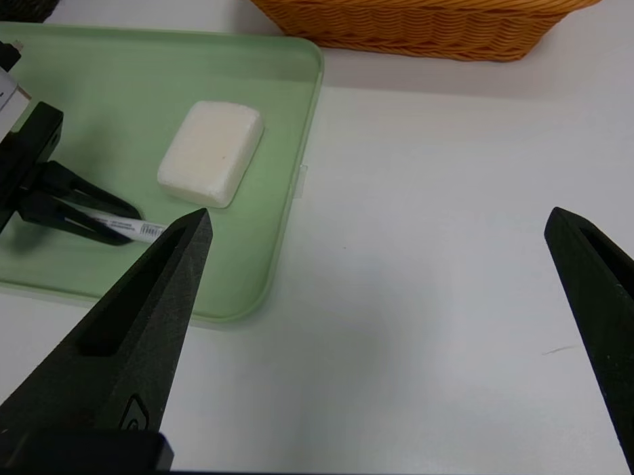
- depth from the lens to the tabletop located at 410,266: 31.5 cm
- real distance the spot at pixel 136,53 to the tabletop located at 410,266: 34.2 cm
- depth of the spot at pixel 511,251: 30.9 cm
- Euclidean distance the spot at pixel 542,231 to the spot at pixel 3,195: 36.7 cm
